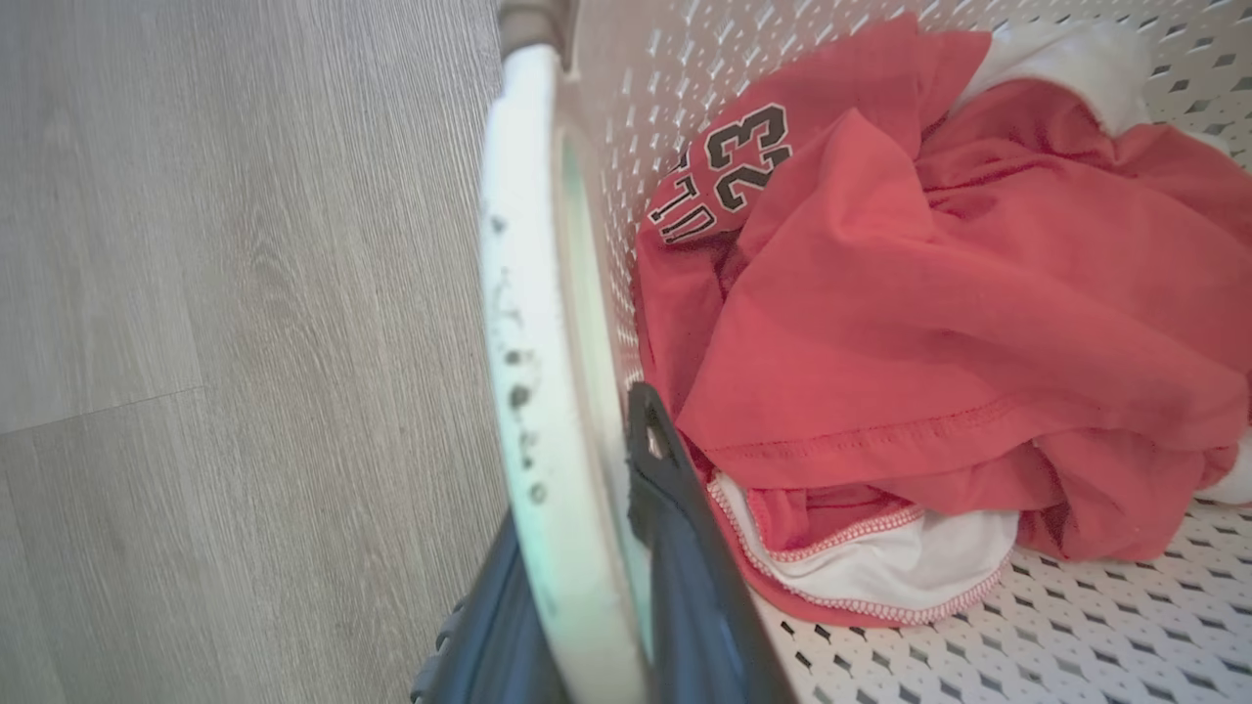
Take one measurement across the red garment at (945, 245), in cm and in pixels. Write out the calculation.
Physical span ≈ 16.2 cm
Endpoints: (937, 509), (952, 33)
Span in pixels = √((952 − 937)² + (509 − 33)²) = 476 px
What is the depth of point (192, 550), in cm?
36.0
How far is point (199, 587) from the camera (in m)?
0.360
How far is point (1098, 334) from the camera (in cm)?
12.4
